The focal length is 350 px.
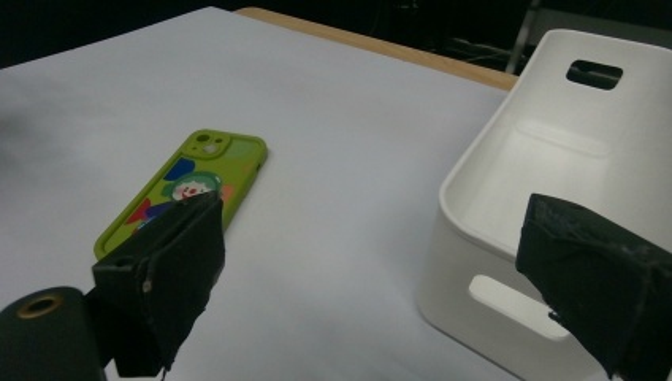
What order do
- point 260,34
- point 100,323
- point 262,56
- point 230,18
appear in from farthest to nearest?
point 230,18 → point 260,34 → point 262,56 → point 100,323

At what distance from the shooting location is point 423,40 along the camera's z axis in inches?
80.24

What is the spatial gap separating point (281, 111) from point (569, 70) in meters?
0.285

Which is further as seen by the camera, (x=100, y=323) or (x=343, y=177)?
(x=343, y=177)

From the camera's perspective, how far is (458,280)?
0.158 m

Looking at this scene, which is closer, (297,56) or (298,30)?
(297,56)

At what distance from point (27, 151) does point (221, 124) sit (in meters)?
0.178

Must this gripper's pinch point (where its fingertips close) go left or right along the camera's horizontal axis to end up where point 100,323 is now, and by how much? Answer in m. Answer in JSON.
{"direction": "left", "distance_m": 0.051}

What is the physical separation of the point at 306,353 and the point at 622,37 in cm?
172.4

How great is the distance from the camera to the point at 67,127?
35.1cm

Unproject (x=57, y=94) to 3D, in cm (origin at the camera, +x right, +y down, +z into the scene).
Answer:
(-32.4, -11.1, 39.9)

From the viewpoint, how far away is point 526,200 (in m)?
0.277

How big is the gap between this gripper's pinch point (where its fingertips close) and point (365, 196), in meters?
0.171

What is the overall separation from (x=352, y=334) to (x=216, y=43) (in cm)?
46.8

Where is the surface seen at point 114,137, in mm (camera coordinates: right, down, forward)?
(-219, -52, 340)

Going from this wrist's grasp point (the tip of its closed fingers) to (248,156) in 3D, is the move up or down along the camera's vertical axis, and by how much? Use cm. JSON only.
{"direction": "up", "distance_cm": 3.6}

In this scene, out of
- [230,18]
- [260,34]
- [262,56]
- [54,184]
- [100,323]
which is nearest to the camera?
[100,323]

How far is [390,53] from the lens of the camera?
54.2 cm

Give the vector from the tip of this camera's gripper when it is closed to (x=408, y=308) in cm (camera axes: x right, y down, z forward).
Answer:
(3.6, 6.7, 10.1)

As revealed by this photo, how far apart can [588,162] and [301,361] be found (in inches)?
12.00

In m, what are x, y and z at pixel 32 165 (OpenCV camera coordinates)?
(-0.272, -0.021, 0.307)

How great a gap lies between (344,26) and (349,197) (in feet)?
5.041

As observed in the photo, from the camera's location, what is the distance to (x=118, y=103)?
386 mm

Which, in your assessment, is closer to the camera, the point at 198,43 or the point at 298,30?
the point at 198,43

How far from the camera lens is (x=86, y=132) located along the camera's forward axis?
34.6 centimetres

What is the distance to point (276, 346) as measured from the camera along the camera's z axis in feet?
0.649

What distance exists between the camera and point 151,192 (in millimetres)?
268
